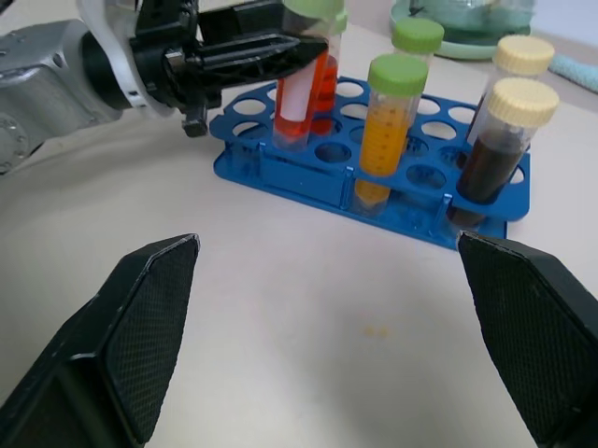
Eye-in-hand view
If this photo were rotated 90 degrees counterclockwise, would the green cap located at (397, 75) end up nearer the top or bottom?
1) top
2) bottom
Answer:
1
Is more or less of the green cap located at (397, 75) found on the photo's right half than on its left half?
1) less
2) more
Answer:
2
